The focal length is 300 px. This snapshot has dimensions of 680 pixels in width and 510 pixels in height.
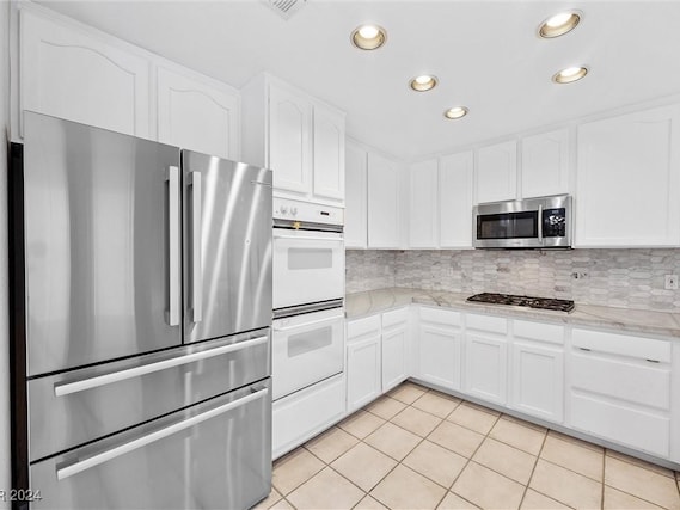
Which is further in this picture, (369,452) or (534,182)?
(534,182)

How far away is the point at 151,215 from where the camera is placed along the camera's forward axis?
4.19ft

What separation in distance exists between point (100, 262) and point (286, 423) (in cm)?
136

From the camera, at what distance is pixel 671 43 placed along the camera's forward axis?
1.40 meters

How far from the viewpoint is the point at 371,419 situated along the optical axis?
2.43 m

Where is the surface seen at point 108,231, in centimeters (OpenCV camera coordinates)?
(-87, -9, 118)

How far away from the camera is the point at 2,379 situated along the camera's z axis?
3.42 feet

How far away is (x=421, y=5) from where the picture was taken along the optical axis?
1.27 meters

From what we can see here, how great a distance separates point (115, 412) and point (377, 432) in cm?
172

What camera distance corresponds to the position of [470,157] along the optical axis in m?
2.86

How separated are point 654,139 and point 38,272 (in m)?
3.40

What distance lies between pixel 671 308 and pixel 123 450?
3440 millimetres

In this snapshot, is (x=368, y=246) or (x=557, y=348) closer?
(x=557, y=348)

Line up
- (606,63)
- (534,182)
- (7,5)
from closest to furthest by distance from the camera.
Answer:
1. (7,5)
2. (606,63)
3. (534,182)

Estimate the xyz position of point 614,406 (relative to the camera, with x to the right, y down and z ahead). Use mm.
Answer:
(1824, 1005, 1877)

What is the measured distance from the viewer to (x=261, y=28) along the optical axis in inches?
57.5

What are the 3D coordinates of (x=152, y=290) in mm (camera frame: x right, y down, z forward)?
(-770, 148, 1283)

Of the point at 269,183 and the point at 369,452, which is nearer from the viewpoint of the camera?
the point at 269,183

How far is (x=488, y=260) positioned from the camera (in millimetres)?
3040

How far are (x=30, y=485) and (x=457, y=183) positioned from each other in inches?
129

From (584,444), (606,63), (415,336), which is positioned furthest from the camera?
(415,336)

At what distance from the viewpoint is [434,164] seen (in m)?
3.14

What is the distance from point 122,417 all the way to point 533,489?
213 centimetres
